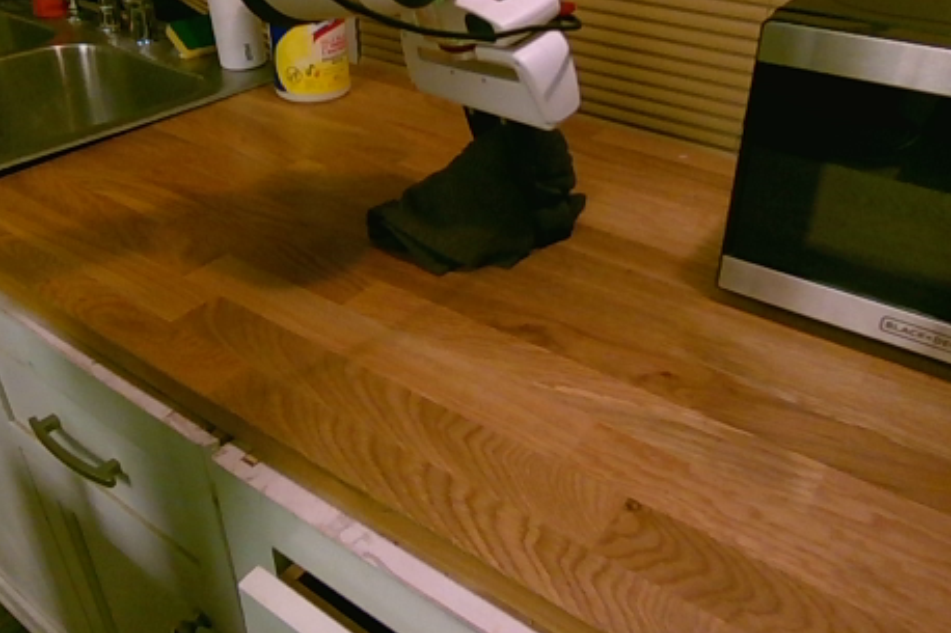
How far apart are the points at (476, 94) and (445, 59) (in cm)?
4.6
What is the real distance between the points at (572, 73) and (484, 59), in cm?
7.8
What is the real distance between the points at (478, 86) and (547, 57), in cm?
9.0
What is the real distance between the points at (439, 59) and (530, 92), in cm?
12.4
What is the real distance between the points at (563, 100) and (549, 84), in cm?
2.0
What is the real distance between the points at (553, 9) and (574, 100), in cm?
7.3
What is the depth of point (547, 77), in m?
0.64
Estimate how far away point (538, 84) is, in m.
0.63
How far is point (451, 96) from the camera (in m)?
0.75
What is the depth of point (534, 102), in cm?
65.5
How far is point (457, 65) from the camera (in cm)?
71.9
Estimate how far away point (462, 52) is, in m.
0.68
